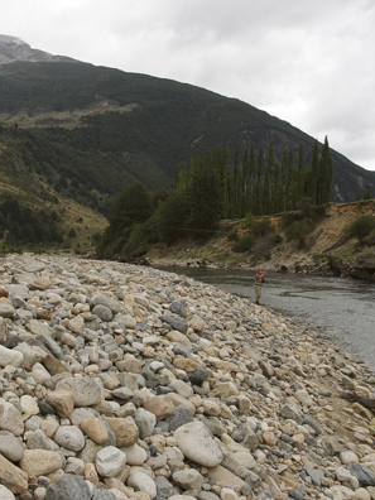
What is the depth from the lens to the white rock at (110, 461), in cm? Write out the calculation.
Edges: (110, 445), (110, 477)
Actual size across the view ≈ 25.7 cm
Size in pixels = 477 − 445 = 32 px
Focal length ≈ 430 px
Depth = focal length × actual size ÷ size in pixels = 430 × 25.7 ÷ 32 = 345.3 cm
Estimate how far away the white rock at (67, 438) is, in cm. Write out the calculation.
Edges: (53, 438), (85, 438)
Actual size across the view ≈ 26.2 cm
Size in pixels = 85 − 53 = 32 px
Depth = focal length × actual size ÷ size in pixels = 430 × 26.2 ÷ 32 = 352.1 cm
